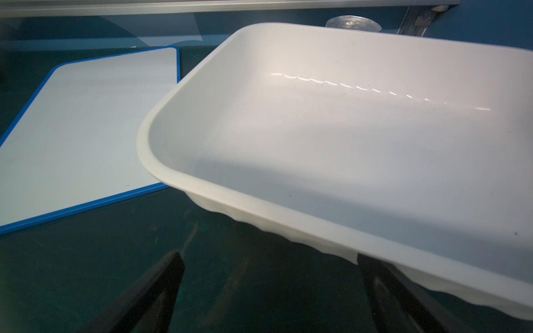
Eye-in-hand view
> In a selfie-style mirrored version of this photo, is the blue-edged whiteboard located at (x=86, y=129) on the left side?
no
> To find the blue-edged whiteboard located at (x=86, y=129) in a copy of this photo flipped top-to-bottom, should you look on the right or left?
left
